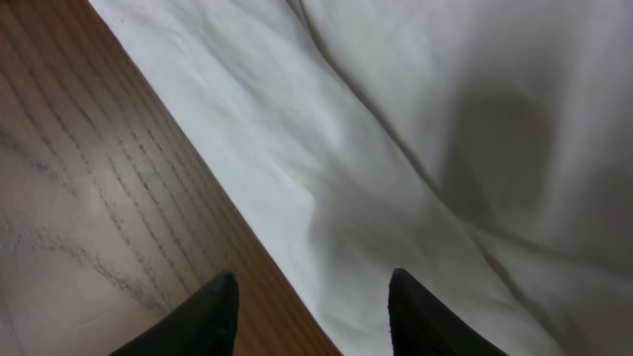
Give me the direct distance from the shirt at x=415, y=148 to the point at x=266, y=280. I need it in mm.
Around 103 mm
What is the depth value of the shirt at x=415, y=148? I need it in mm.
Around 166 mm
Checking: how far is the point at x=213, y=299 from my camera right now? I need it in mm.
Around 73 mm
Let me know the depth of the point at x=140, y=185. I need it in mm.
Around 155 mm
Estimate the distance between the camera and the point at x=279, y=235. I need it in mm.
Around 162 mm
